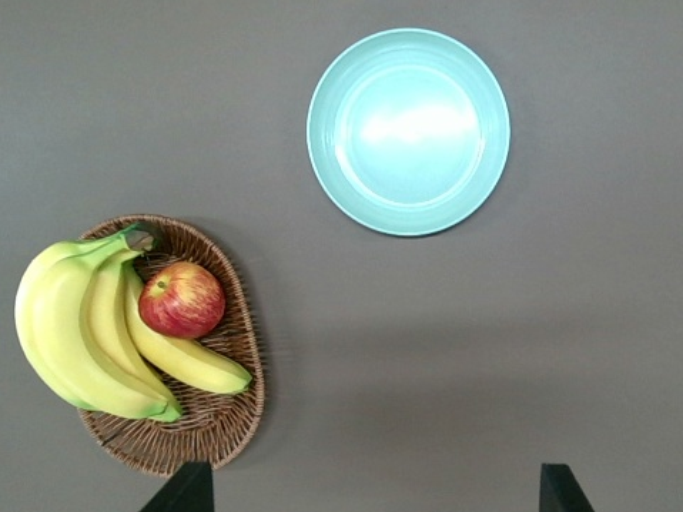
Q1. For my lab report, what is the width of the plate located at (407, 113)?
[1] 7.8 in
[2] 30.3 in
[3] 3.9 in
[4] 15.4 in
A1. 1

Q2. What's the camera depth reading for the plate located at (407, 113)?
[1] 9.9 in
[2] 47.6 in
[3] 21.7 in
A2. 3

